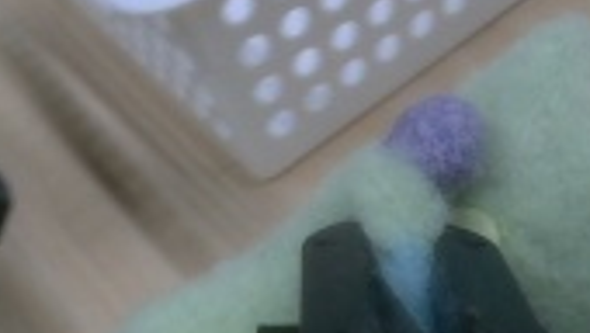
point-to-point distance point (29, 109)–point (251, 133) (millimetres): 131
farther item, point (50, 130) vs point (397, 289): point (50, 130)
point (157, 8) to point (397, 289) dist (millimetres): 128
viewer distance to point (29, 109) (millimetres): 326
sensor-to-point (157, 8) distance (millimetres): 195
point (477, 39) vs point (543, 195) closest: point (543, 195)
point (251, 133) distance from lens (millimetres): 240
